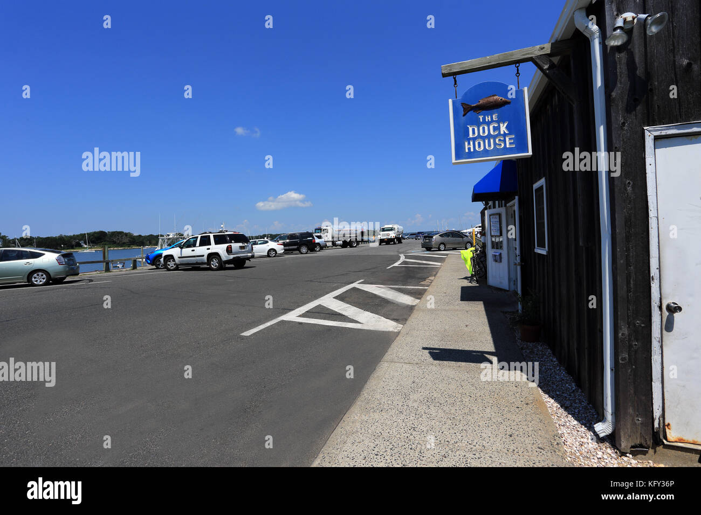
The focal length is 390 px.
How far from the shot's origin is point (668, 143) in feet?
10.1

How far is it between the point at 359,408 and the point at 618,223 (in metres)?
2.91

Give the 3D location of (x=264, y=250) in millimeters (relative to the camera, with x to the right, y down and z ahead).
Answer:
(-7375, -578, 33688)

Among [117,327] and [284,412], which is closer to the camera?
[284,412]

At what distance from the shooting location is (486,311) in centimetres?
851

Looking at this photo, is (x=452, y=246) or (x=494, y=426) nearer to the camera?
(x=494, y=426)

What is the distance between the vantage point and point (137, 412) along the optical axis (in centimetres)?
407

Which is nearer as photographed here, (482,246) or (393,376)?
(393,376)

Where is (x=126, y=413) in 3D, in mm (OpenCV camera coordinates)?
(-2294, 1607, 4031)

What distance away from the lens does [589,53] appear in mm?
3674

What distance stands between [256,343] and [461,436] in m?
4.01

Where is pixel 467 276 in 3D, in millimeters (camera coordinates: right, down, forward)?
(4492, 713, 15047)

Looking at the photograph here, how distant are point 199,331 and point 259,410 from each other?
3.71 metres

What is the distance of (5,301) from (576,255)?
13.3 m

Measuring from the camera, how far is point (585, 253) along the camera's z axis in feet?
12.9

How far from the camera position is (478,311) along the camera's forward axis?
8500mm

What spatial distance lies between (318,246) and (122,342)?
32188 millimetres

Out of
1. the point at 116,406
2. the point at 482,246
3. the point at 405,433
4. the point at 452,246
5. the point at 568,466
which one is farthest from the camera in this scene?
the point at 452,246

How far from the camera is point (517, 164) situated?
8.51 meters

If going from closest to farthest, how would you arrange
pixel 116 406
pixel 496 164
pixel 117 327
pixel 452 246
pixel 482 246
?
1. pixel 116 406
2. pixel 117 327
3. pixel 496 164
4. pixel 482 246
5. pixel 452 246

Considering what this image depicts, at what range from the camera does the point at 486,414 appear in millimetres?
3838

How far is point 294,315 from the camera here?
8.55 metres

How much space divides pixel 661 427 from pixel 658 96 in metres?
2.61
